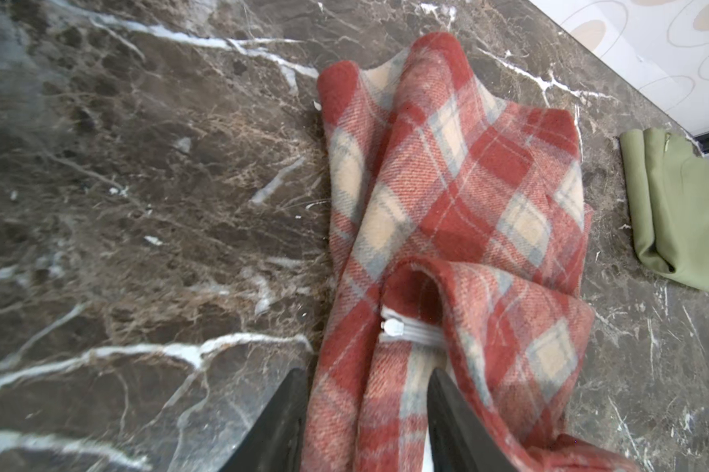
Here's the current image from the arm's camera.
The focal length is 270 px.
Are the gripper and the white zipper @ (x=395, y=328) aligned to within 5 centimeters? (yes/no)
Yes
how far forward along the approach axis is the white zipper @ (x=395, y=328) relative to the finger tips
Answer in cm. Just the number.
4.3
